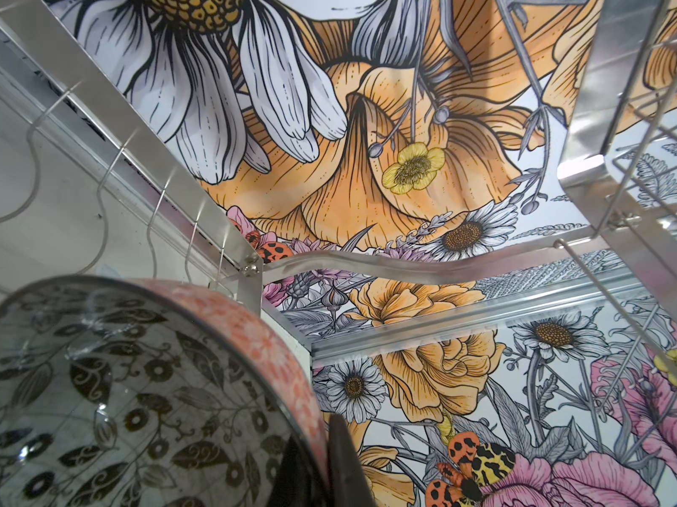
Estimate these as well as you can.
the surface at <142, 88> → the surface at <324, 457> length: 28 cm.
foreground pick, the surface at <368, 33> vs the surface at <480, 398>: The surface at <368, 33>.
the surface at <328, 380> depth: 59 cm.
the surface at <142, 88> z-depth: 23 cm.
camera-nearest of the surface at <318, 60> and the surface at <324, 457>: The surface at <324, 457>.
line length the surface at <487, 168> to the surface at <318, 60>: 21 cm.
